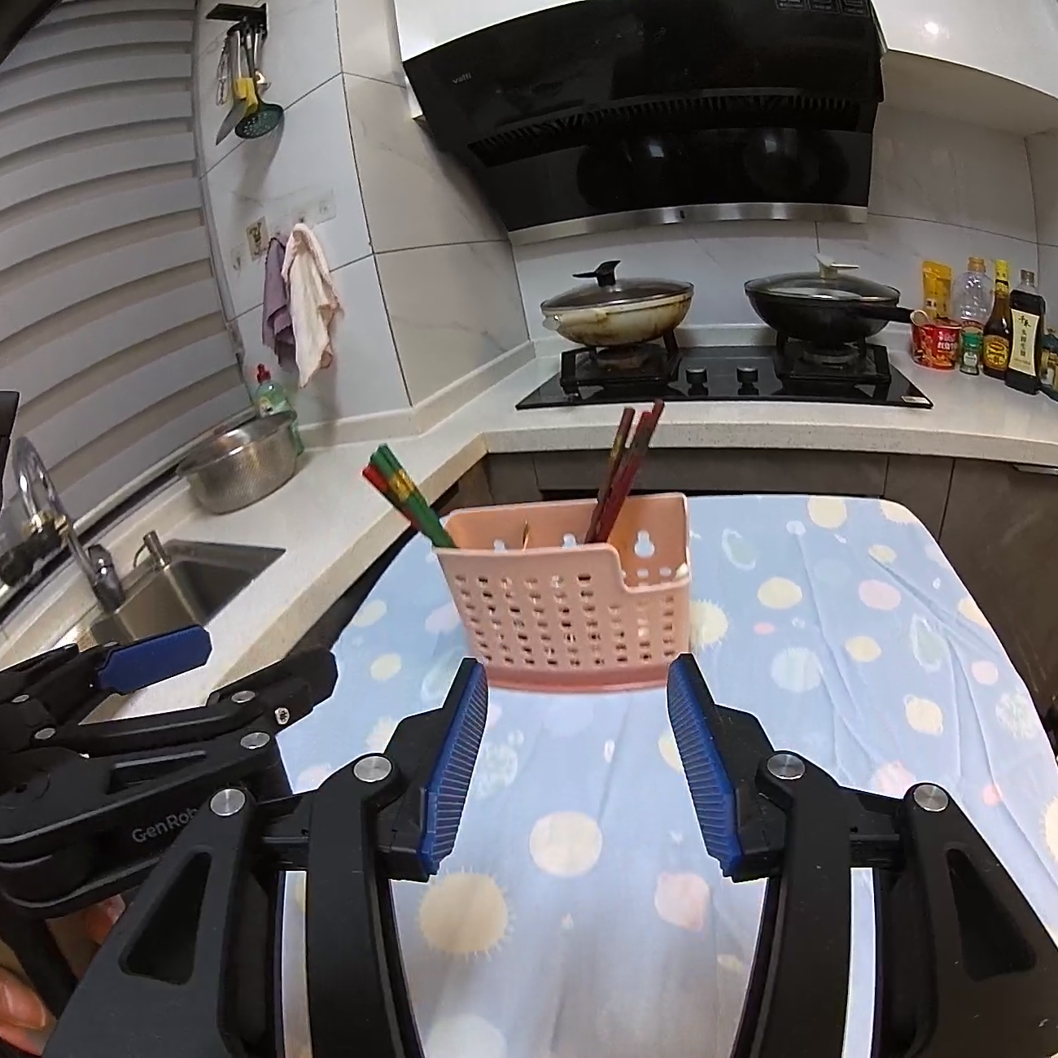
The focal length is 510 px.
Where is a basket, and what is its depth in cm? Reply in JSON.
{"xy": [557, 611], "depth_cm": 37.0}
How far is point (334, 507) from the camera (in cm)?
69.1
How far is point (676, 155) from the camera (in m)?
0.836
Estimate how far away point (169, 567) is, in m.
0.674
